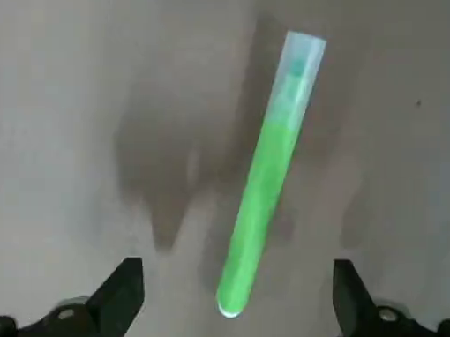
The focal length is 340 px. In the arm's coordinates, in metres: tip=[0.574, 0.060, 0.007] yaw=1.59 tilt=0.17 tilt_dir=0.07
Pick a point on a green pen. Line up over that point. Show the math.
Green pen: at (266, 194)
Spot straight below the gripper: (240, 265)
Error right in the image ≈ 0.013 m
Error up in the image ≈ 0.037 m
Image right, in the arm's axes = (cos(yaw), sin(yaw)) = (cos(1.59), sin(1.59)) = (-0.019, 1.000)
Image up, in the arm's axes = (-sin(yaw), cos(yaw)) = (-1.000, -0.019)
Move = error right × image right + error up × image up = 0.013 × (-0.019, 1.000) + 0.037 × (-1.000, -0.019) = (-0.037, 0.012) m
New position = tip + move = (0.574, 0.060) + (-0.037, 0.012) = (0.537, 0.072) m
Length of the move = √((-0.037)² + 0.012²) = 0.039 m
Lined up before moving (within 0.02 m)? 0.039 ≥ 0.02, so no
